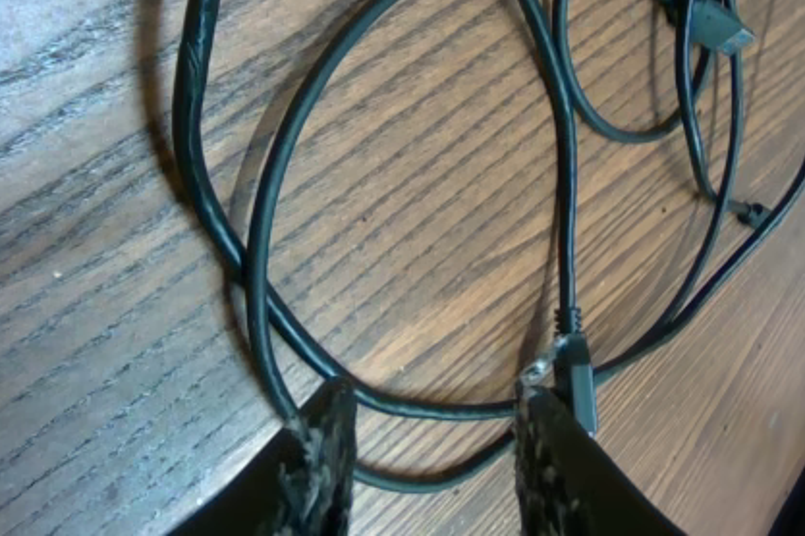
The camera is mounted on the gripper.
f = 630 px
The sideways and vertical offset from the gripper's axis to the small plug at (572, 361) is 3.9cm to the right and 5.6cm down.
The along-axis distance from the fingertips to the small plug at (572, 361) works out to 7.5cm.
